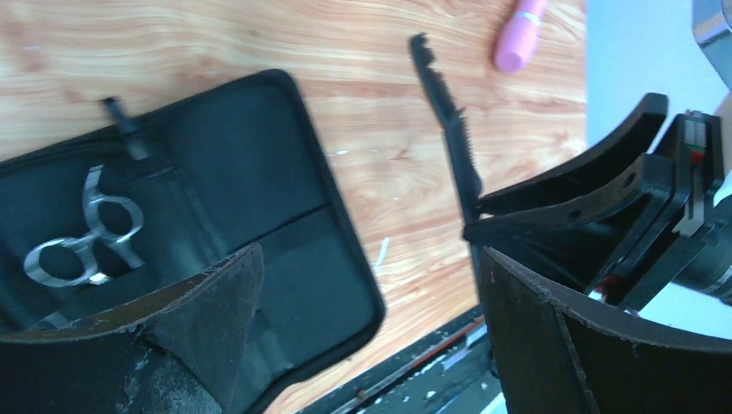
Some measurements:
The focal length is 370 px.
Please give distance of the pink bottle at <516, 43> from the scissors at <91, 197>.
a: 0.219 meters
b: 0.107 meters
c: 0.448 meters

c

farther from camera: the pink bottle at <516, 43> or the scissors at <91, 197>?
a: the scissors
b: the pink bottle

b

